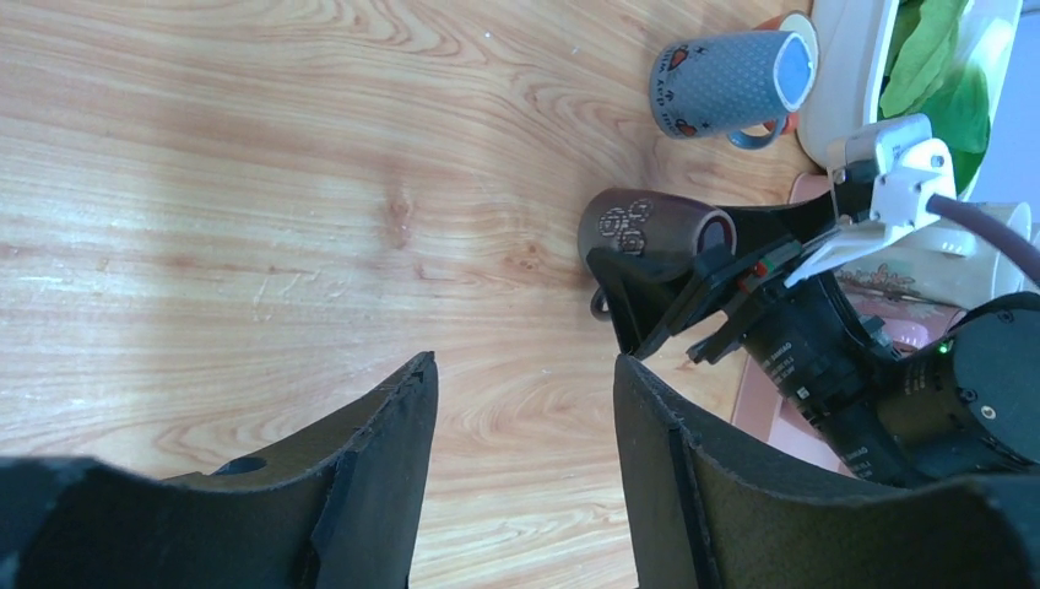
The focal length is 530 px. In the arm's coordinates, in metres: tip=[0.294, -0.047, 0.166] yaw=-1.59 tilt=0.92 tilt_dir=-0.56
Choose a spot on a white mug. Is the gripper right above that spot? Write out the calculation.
White mug: pixel (941, 266)
Where the gripper would land: (352, 294)
Offset right in the image ≈ 0.441 m
Offset up in the image ≈ 0.009 m
Image right, in the arm's axes = (cos(yaw), sin(yaw)) = (cos(-1.59), sin(-1.59)) = (-0.019, -1.000)
Image up, in the arm's axes = (-sin(yaw), cos(yaw)) = (1.000, -0.019)
Move = offset right × image right + offset up × image up = 0.441 × (-0.019, -1.000) + 0.009 × (1.000, -0.019) = (0.001, -0.441) m
Goal = tip + move = (0.294, -0.047) + (0.001, -0.441) = (0.295, -0.488) m
Distance to move = √(0.001² + (-0.441)²) = 0.441 m
Lined up (within 0.02 m)? 0.441 ≥ 0.02, so no
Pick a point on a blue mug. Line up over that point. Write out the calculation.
Blue mug: pixel (731, 80)
Where the gripper would land: (352, 294)
Offset right in the image ≈ 0.220 m
Offset up in the image ≈ 0.130 m
Image right, in the arm's axes = (cos(yaw), sin(yaw)) = (cos(-1.59), sin(-1.59)) = (-0.019, -1.000)
Image up, in the arm's axes = (-sin(yaw), cos(yaw)) = (1.000, -0.019)
Move = offset right × image right + offset up × image up = 0.220 × (-0.019, -1.000) + 0.130 × (1.000, -0.019) = (0.126, -0.222) m
Goal = tip + move = (0.294, -0.047) + (0.126, -0.222) = (0.420, -0.269) m
Distance to move = √(0.126² + (-0.222)²) = 0.255 m
Already lined up (within 0.02 m)? 0.255 ≥ 0.02, so no
